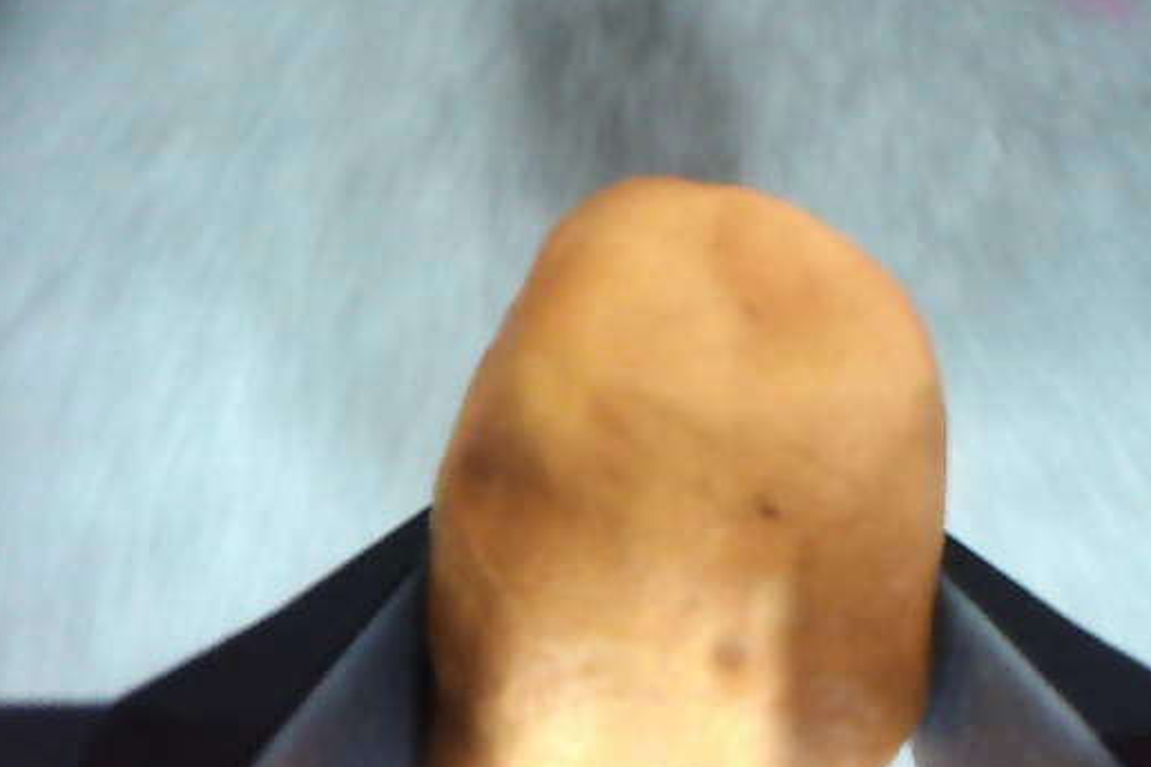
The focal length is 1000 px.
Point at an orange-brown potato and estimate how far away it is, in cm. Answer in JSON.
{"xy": [690, 500], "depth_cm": 8.4}
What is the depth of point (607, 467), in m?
0.084
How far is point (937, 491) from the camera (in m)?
0.101
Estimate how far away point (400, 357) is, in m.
0.163
